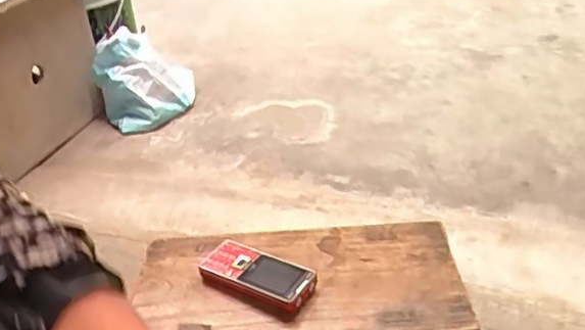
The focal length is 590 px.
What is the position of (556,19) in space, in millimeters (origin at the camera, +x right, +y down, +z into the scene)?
(990, -543, 2200)

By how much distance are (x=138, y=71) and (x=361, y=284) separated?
4.036 ft

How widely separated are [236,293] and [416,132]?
3.501ft

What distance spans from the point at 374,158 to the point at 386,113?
0.252 meters

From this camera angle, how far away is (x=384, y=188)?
1.399 m

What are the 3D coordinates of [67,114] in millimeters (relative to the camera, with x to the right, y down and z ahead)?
(-630, -140, 1639)

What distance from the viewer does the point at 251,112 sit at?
174.9cm

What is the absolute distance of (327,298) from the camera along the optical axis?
0.624 meters

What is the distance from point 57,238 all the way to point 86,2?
156.2 centimetres

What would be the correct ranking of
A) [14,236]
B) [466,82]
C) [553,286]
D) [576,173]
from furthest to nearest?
[466,82] > [576,173] > [553,286] > [14,236]

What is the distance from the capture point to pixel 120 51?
5.516 feet

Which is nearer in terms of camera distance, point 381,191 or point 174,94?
point 381,191

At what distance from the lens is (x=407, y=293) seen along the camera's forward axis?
620mm

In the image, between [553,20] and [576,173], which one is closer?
[576,173]

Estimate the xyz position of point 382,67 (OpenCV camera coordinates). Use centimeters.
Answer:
(30.7, -33.1, 200.2)

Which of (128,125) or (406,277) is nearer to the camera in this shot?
(406,277)

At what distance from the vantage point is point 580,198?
134.1 centimetres

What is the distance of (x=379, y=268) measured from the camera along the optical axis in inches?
25.99

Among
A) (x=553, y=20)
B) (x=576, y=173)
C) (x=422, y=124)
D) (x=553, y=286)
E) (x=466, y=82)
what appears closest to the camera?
(x=553, y=286)

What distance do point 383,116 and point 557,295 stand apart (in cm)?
79.1

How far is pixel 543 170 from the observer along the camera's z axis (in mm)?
1425

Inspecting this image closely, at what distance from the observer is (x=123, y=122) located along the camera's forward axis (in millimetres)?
1701

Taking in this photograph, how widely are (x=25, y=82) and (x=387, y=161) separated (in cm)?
98.0
